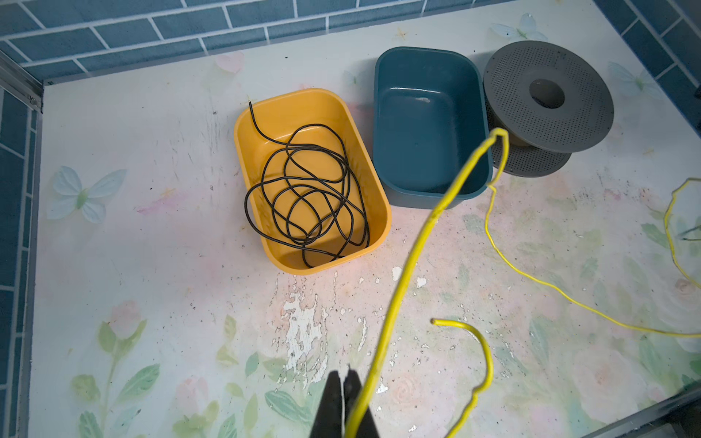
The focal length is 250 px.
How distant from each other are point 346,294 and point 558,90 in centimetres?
44.5

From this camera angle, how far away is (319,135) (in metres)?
0.41

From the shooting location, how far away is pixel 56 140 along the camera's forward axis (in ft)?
1.31

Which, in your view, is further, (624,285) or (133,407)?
(624,285)

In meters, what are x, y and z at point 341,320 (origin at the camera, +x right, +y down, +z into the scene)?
(0.000, 0.104, 0.336)

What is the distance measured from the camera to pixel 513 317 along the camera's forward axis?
34.7 centimetres

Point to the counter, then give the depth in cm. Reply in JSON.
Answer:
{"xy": [152, 246], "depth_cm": 35.5}

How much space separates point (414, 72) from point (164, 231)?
0.47m

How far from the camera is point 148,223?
0.36 meters

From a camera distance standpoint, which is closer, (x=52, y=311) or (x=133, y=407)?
(x=133, y=407)

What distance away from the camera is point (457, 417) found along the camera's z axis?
310 mm

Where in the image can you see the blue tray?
(379, 113)

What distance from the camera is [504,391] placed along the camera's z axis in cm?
32.0

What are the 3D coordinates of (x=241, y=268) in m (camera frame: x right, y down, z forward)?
(-0.142, 0.039, 0.351)

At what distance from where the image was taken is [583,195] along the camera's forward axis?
0.41 m

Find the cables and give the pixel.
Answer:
(413,262)

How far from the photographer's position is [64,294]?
33.3cm

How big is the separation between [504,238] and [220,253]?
0.43 metres

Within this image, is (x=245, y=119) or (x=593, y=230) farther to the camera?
(x=593, y=230)

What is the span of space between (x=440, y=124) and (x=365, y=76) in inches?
6.43
